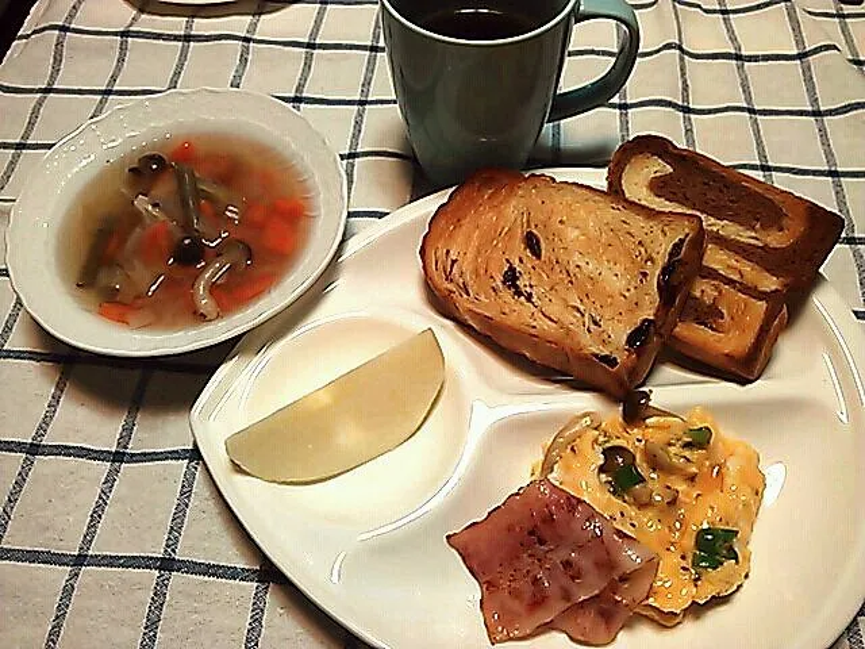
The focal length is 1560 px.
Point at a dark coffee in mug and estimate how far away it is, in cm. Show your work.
Position in the image: (479, 23)
Edges: (419, 22), (541, 25)
Size in pixels = sqrt((541 - 419)^2 + (25 - 22)^2) = 122 px
True size ≈ 5.5 cm
Depth = focal length * true size / size in pixels = 1560 * 5.5 / 122 = 70.3 cm
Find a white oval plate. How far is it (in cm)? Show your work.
Position in the image: (142, 137)
Edges: (10, 272), (331, 150)
Size in pixels = sqrt((331 - 10)^2 + (272 - 150)^2) = 343 px
True size ≈ 15.6 cm
Depth = focal length * true size / size in pixels = 1560 * 15.6 / 343 = 71.0 cm
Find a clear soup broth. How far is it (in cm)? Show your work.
Position in the image: (184, 230)
Edges: (65, 271), (308, 192)
Size in pixels = sqrt((308 - 65)^2 + (271 - 192)^2) = 256 px
True size ≈ 11.5 cm
Depth = focal length * true size / size in pixels = 1560 * 11.5 / 256 = 70.1 cm
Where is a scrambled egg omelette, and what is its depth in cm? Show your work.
Position in the image: (668, 498)
Edges: (579, 417), (746, 573)
Size in pixels = sqrt((746 - 579)^2 + (573 - 417)^2) = 229 px
True size ≈ 9.0 cm
Depth = focal length * true size / size in pixels = 1560 * 9.0 / 229 = 61.3 cm
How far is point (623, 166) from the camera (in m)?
0.717
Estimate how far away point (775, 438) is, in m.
0.647
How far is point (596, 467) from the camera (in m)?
0.621
